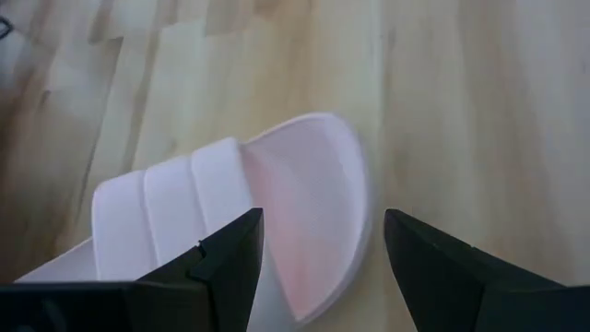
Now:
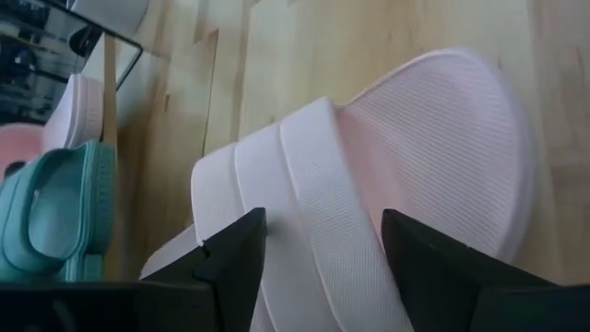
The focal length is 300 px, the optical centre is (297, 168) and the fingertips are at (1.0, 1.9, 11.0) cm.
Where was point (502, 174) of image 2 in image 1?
[355, 212]
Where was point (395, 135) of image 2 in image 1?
[284, 174]
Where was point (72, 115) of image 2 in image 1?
out of view
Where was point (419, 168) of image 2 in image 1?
[301, 203]
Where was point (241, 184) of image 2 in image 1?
[151, 211]
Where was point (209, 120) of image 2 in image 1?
[102, 131]
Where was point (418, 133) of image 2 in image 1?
[301, 175]
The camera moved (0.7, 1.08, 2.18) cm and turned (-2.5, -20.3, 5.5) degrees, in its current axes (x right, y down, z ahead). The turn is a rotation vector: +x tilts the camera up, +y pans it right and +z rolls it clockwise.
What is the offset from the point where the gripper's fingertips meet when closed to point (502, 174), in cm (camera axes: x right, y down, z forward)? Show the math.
Match in image 1: (355, 212)
Lens distortion: small
Corrected for the turn = (355, 212) rotated by (2.5, 20.3, -5.5) degrees = (482, 192)
Parallax in x = 482 − 502 = -20 px
Pixels from centre = 482 − 297 = 185 px
Depth = (focal length × move right − pixels from centre × move ahead) / parallax = (300 × 0.7 − 185 × 2.18) / (-20) = (210 − 403.3) / (-20) = -193.3 / (-20) = 9.7 cm
Right of the camera = (x − centre x) × depth / focal length = (502 − 297) × 9.7 / 300 = 6.6 cm
Down from the camera = (y − centre y) × depth / focal length = (174 − 168) × 9.7 / 300 = 0.2 cm
From the fingertips = (right, down, depth) − fingertips = (6.6, 0.2, 9.7) − (1.0, 1.9, 11.0) = (5.6, -1.7, -1.3) cm
Between the fingers? no
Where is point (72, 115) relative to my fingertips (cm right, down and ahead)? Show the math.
Match in image 1: out of view, so can't triangulate
Depth by eye ≈ 26.1 cm
Right of the camera ≈ -19.9 cm
Down from the camera ≈ -4.7 cm
From the fingertips = (right, down, depth) − fingertips = (-19.9, -4.7, 26.1) − (1.0, 1.9, 11.0) = (-20.9, -6.6, 15.1) cm
Between the fingers? no
